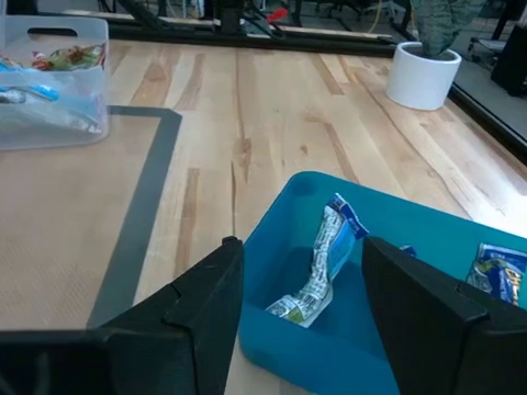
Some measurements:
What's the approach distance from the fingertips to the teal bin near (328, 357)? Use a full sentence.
The axial distance from the jaws to the teal bin near (328, 357) is 0.040 metres.

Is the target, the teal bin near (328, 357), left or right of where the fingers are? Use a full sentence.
To reach the teal bin near (328, 357), the hand has to go right.

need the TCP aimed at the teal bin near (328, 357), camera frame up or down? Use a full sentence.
For the jaws to point directly at the teal bin near (328, 357), the camera frame direction is down.

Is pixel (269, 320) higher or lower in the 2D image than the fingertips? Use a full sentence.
In the 2D image, pixel (269, 320) appears lower than the fingertips.

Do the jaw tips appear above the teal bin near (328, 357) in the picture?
Yes.

